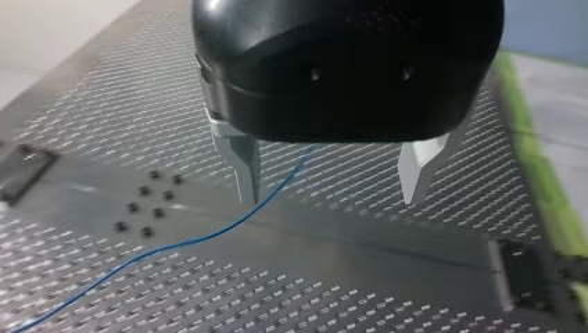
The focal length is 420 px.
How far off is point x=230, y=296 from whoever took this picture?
43.3 centimetres
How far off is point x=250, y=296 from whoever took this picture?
43.6 centimetres
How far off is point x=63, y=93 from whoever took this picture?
64.8 centimetres
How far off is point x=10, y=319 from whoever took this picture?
38.3 centimetres
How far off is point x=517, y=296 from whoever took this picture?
48.1 centimetres
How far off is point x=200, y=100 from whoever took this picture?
68.7 centimetres
